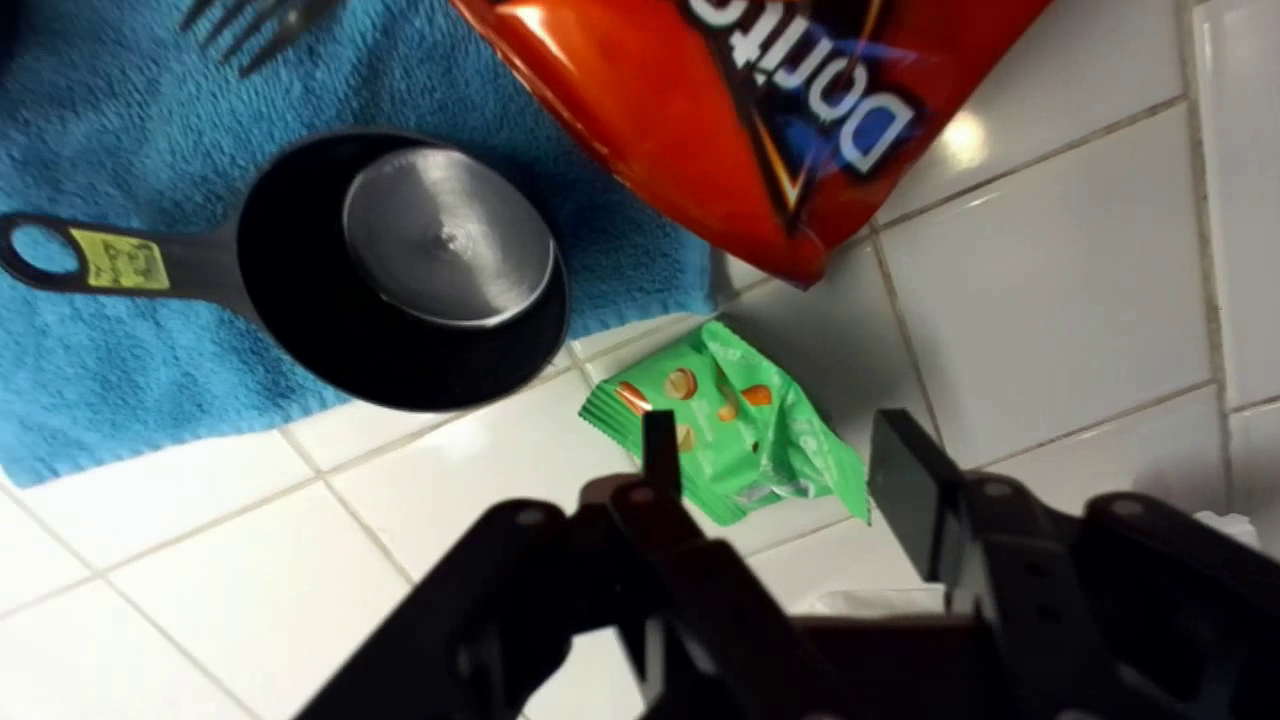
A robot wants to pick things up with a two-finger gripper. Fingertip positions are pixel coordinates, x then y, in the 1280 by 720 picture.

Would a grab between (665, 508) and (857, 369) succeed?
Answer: Yes

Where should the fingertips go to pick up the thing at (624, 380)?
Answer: [[664, 459], [841, 374]]

